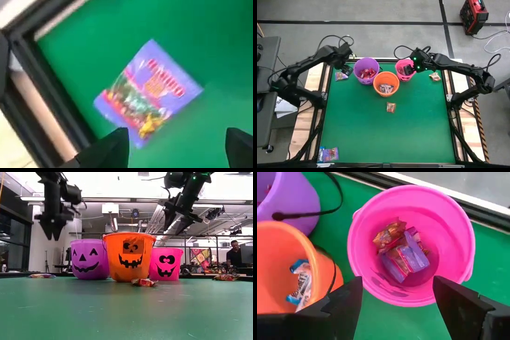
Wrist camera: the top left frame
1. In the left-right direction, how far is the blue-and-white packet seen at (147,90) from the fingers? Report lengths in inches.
Left by 1 in
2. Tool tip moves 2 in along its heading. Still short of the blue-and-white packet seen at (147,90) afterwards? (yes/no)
Yes
